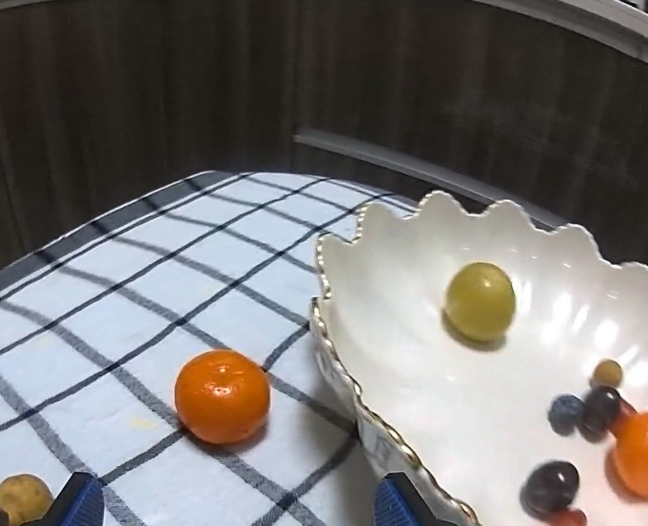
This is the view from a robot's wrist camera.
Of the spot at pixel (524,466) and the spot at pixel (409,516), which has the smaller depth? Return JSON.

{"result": "spot at pixel (409,516)"}

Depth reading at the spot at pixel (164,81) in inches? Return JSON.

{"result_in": 38.1}

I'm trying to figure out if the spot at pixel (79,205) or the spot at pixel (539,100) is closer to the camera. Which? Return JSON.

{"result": "spot at pixel (539,100)"}

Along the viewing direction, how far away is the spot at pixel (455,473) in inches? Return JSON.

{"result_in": 7.3}

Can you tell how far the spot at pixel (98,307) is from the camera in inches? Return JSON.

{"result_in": 10.1}

